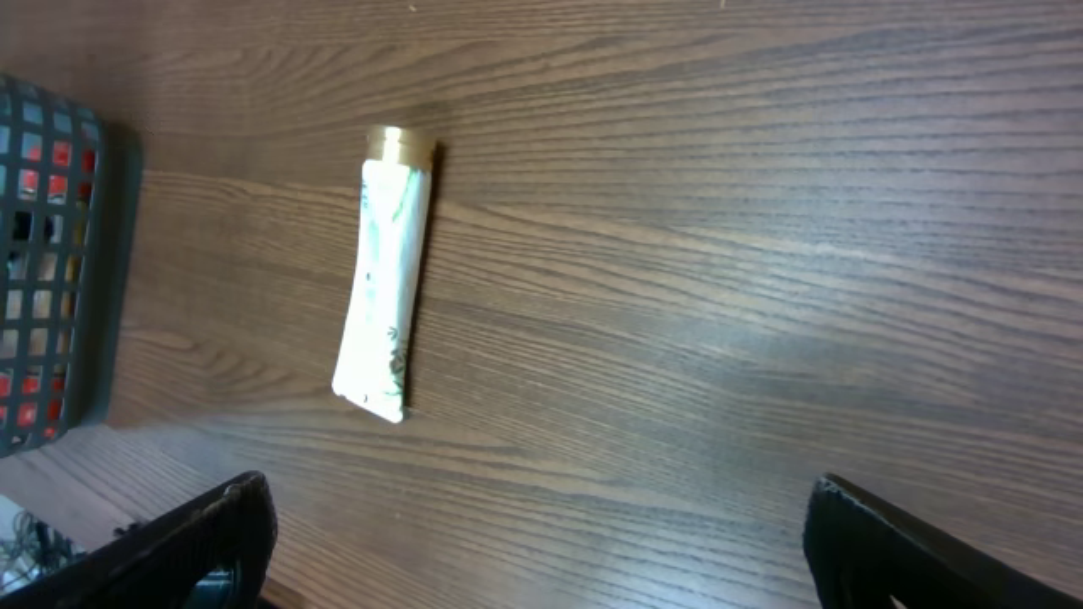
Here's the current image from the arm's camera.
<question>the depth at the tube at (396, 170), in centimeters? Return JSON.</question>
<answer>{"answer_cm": 38.3}</answer>
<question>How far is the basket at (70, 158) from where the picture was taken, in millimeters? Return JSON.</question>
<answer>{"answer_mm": 519}</answer>
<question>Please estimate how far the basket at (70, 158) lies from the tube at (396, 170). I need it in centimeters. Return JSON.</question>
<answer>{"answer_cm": 37.6}</answer>
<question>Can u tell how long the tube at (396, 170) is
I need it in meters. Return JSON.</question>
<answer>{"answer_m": 0.211}</answer>
